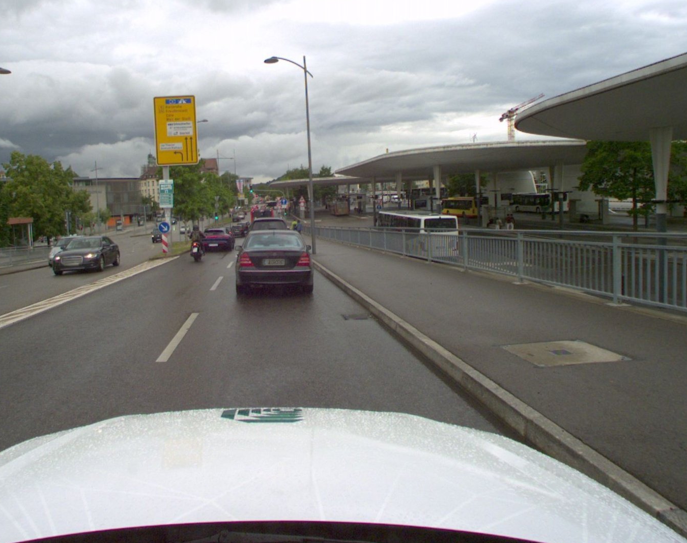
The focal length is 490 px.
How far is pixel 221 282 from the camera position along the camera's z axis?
12.6 m

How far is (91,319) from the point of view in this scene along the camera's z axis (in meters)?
7.54

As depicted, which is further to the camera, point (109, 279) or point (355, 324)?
point (109, 279)

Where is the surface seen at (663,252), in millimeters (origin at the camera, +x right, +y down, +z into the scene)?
(3694, -269, 6686)

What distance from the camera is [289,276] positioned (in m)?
9.95

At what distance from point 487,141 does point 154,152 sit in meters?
22.3

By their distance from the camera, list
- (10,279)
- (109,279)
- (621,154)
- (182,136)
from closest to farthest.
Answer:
(109,279), (10,279), (182,136), (621,154)

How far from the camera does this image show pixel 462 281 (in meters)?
10.6

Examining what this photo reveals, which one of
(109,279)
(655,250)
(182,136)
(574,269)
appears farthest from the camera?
(182,136)

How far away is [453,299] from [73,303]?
7.16 m

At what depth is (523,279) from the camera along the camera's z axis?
10133 millimetres

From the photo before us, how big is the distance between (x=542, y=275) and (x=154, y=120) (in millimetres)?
21581

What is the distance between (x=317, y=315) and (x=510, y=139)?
30667 mm

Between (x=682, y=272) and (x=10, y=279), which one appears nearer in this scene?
(x=682, y=272)

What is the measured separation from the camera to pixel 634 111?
56.0ft

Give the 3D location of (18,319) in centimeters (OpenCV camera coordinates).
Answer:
(-545, 82, 752)

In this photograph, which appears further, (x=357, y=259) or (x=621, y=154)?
(x=621, y=154)

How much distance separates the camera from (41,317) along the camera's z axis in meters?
7.75

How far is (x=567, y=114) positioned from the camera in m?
18.5

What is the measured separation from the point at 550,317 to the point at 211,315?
16.0 ft

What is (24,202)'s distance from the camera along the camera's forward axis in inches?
1868

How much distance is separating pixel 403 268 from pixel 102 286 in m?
7.83

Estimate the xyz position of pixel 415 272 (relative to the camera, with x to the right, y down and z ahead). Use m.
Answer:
(1.60, -0.01, 12.57)
